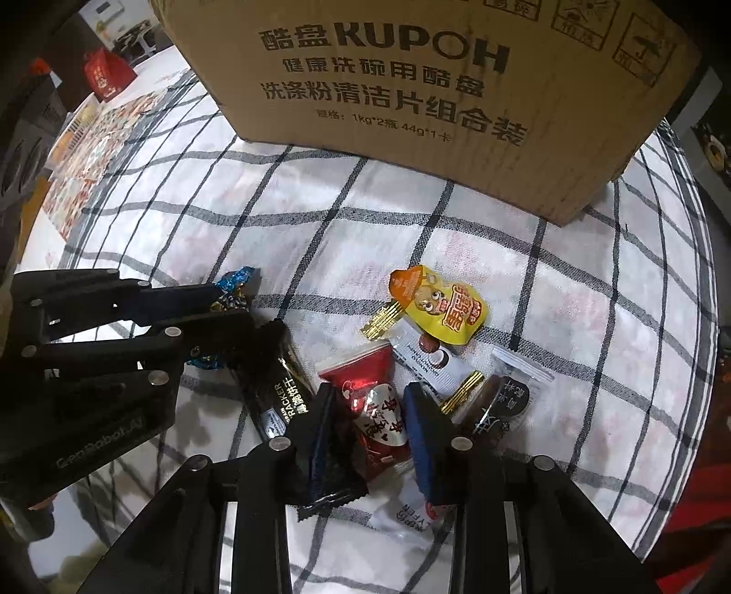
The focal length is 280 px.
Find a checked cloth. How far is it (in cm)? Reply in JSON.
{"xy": [610, 298], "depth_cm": 12.3}
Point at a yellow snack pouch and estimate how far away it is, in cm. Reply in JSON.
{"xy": [450, 310], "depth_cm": 11.6}
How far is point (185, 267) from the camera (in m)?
0.16
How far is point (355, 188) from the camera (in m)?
0.15
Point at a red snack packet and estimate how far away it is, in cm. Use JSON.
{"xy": [361, 372], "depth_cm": 11.7}
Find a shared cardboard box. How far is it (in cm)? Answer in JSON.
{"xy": [529, 103], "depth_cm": 7.0}
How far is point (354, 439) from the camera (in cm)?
11.0
